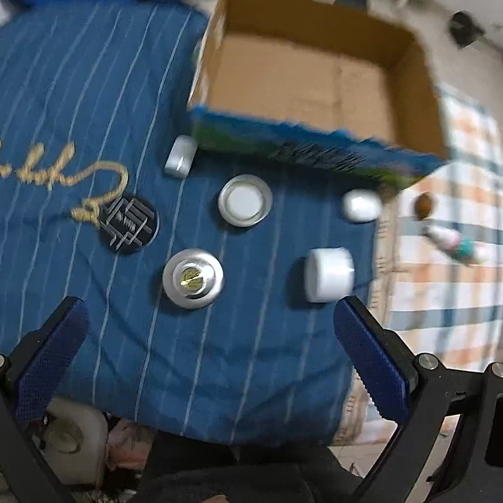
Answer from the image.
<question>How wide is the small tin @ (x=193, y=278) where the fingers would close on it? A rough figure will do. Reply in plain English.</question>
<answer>Just about 0.07 m.</answer>
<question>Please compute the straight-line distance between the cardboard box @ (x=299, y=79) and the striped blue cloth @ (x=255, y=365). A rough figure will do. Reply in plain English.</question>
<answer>They're about 0.47 m apart.</answer>
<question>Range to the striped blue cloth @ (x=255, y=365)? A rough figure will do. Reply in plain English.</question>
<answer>0.36 m.</answer>
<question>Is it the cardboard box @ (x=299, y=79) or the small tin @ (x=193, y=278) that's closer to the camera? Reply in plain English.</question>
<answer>The small tin, I think.</answer>
